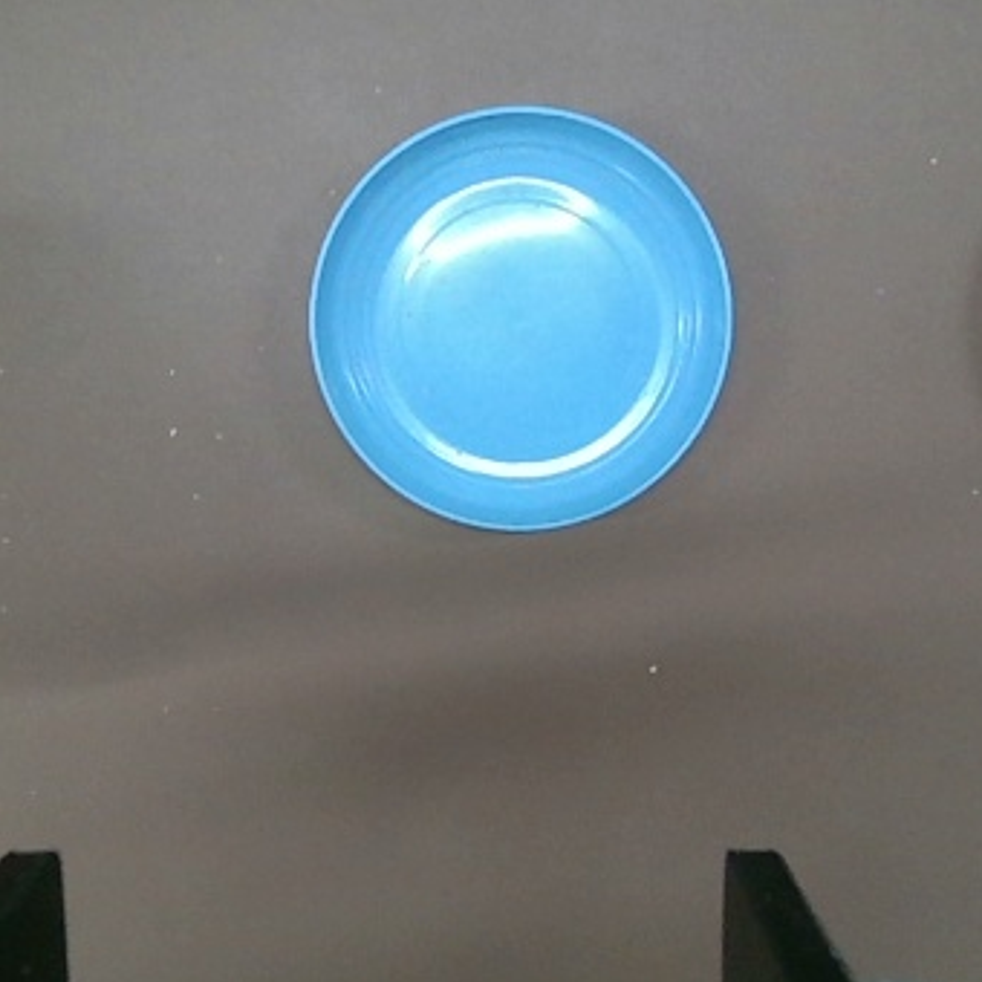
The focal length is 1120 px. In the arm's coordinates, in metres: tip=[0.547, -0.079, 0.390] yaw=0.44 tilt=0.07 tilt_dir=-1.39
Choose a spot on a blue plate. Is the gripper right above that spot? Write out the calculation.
Blue plate: at (521, 293)
Going straight down, the gripper lands at: (463, 452)
Error right in the picture ≈ 0.029 m
Error up in the picture ≈ 0.077 m
Picture right, in the arm's axes = (cos(yaw), sin(yaw)) = (cos(0.44), sin(0.44)) = (0.905, 0.426)
Picture up, in the arm's axes = (-sin(yaw), cos(yaw)) = (-0.426, 0.905)
Move = error right × picture right + error up × picture up = 0.029 × (0.905, 0.426) + 0.077 × (-0.426, 0.905) = (-0.007, 0.082) m
Goal = tip + move = (0.547, -0.079) + (-0.007, 0.082) = (0.540, 0.003) m
Distance to move = √((-0.007)² + 0.082²) = 0.082 m
Lined up (within 0.02 m)? 0.082 ≥ 0.02, so no
